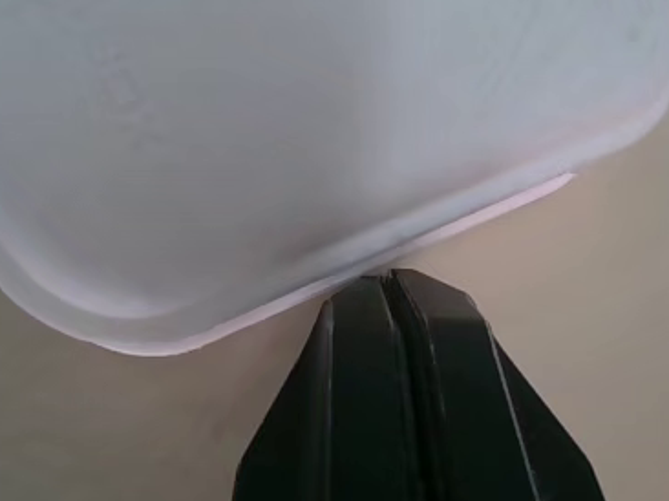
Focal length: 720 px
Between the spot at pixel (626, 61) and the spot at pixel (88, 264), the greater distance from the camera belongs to the spot at pixel (626, 61).
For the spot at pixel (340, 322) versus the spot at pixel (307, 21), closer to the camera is the spot at pixel (340, 322).
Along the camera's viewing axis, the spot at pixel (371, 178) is 9 centimetres out.
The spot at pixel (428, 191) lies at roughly 9 centimetres from the camera.
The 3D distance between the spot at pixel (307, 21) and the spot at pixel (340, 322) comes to 4 centimetres.
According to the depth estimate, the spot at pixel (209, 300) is 9 centimetres from the camera.
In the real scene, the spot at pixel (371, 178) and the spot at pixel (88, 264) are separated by 4 centimetres, point to point.
